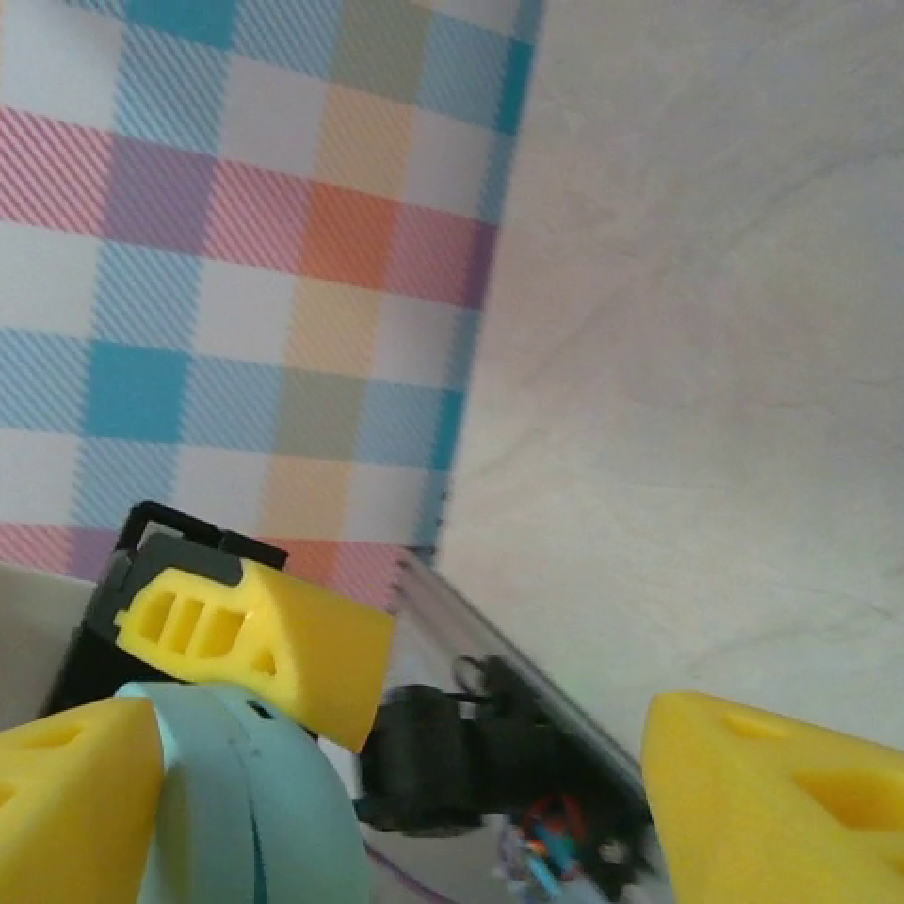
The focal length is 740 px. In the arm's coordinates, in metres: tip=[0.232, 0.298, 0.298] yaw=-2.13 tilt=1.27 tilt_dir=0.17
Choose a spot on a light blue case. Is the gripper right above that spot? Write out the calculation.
Light blue case: pixel (268, 801)
Where the gripper would land: right of the picture
Gap right in the picture: about -0.011 m
Gap up in the picture: about -0.008 m
Picture right, in the arm's axes = (cos(yaw), sin(yaw)) = (cos(-2.13), sin(-2.13)) = (-0.531, -0.848)
Picture up, in the arm's axes = (-sin(yaw), cos(yaw)) = (0.848, -0.531)
Move = gap right * picture right + gap up * picture up = -0.011 * (-0.531, -0.848) + (-0.008) * (0.848, -0.531) = (-0.001, 0.014) m
New position = tip + move = (0.232, 0.298) + (-0.001, 0.014) = (0.231, 0.312) m
Length of the move = sqrt((-0.001)^2 + 0.014^2) = 0.014 m
Lined up (within 0.02 m)? 0.014 < 0.02, so yes
